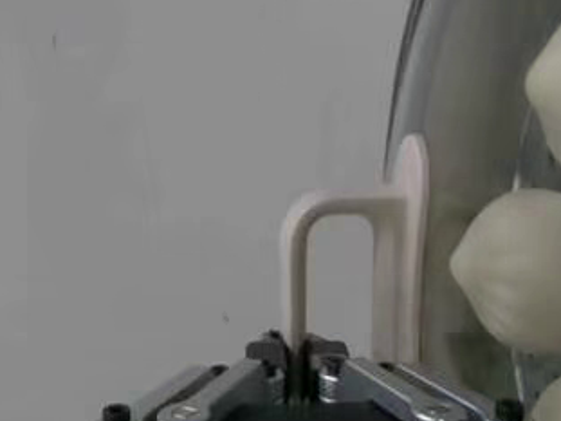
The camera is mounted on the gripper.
Pixel (x=112, y=71) has a depth from the camera of 463 millimetres.
From the viewpoint of this photo, pixel (x=101, y=116) is 469 millimetres away.
The distance from the camera to pixel (x=341, y=309) comes out to 493 millimetres.
Measured in 3D, the distance from pixel (x=249, y=49) to pixel (x=327, y=123) is 84 millimetres.
